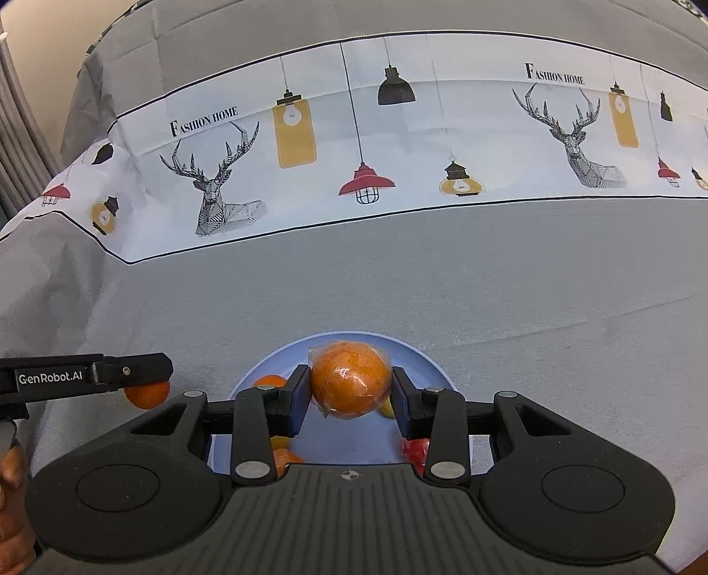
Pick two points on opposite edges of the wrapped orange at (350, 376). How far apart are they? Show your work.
Actual span ≈ 3.1 cm
Endpoints: (347, 340), (355, 418)
Span in pixels = √((355 - 347)² + (418 - 340)²) = 78 px
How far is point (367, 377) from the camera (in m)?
0.120
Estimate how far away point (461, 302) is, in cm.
31.8
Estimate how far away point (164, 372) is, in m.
0.182
